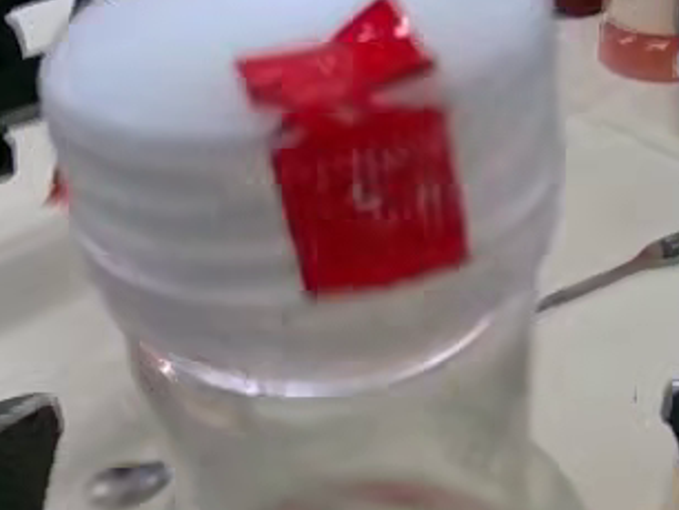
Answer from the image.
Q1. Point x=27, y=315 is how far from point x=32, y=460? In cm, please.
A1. 28.9 centimeters

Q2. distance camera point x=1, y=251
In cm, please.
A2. 40.0 centimeters

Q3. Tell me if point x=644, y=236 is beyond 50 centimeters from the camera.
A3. nope

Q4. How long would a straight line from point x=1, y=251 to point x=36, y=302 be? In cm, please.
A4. 4.9 centimeters

